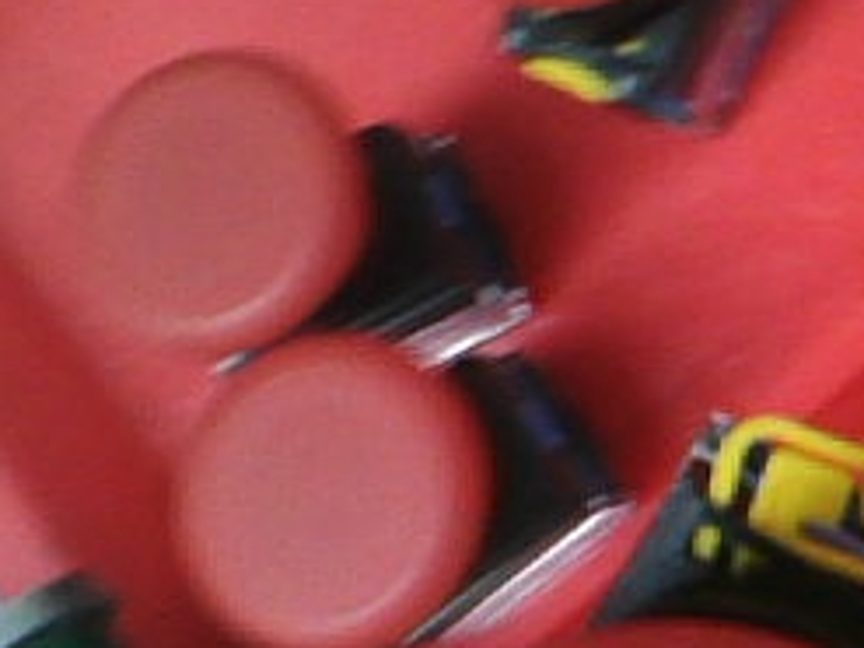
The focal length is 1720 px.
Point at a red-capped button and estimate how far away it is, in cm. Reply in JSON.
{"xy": [225, 187], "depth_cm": 21.6}
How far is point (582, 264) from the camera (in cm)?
28.4
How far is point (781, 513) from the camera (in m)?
0.109
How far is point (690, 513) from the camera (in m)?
0.111
